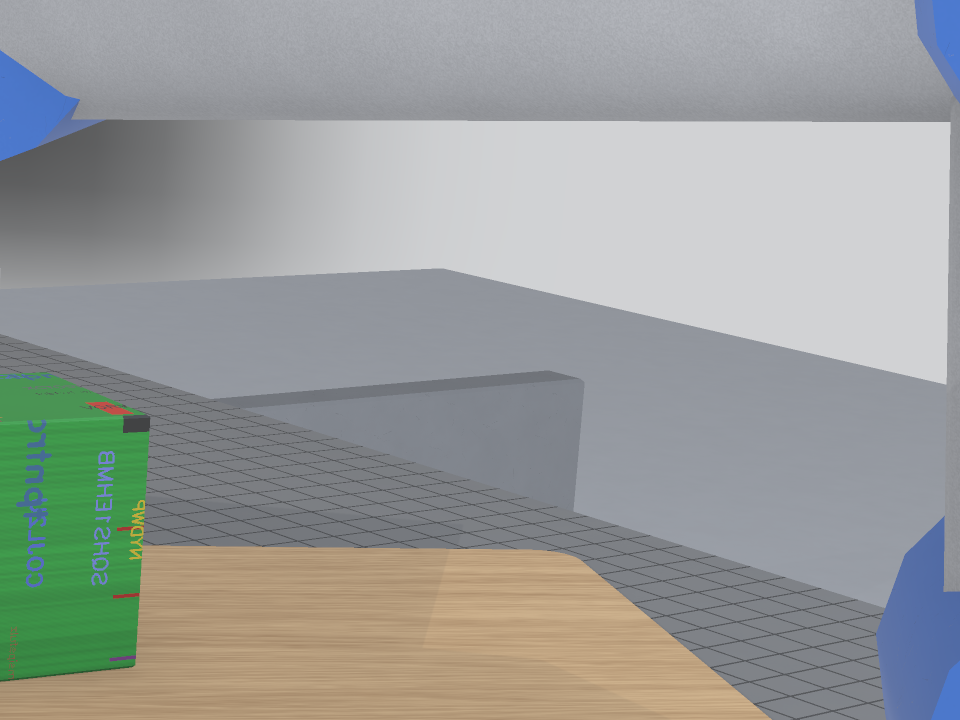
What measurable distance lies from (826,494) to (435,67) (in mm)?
4232

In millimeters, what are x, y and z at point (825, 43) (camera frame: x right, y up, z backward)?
(61, 56, -485)

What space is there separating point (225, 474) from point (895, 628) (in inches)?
24.03

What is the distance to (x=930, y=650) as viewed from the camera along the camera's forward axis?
479 millimetres

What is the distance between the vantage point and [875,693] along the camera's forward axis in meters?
0.87

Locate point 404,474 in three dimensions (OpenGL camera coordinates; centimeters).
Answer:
(-3.1, -4.7, -113.1)

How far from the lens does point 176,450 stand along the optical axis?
1142mm

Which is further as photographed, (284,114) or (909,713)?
(284,114)

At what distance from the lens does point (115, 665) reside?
822mm

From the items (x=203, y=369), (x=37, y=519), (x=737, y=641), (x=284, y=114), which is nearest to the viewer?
(x=284, y=114)

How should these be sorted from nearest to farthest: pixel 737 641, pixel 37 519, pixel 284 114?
pixel 284 114 → pixel 37 519 → pixel 737 641

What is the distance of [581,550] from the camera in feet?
3.36

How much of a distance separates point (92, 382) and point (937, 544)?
79.7 cm

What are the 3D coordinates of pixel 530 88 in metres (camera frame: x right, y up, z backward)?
(0.010, 0.053, -0.532)

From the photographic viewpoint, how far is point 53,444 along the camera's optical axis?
0.80 meters

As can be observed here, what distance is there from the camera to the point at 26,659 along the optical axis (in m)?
0.80

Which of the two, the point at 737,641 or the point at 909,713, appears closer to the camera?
the point at 909,713

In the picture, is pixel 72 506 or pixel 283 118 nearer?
pixel 283 118

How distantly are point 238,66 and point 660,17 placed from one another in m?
0.11

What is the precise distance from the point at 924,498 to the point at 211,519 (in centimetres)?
383.0

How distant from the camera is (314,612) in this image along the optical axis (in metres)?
0.90

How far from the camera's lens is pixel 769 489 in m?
4.72

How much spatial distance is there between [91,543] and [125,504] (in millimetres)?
15
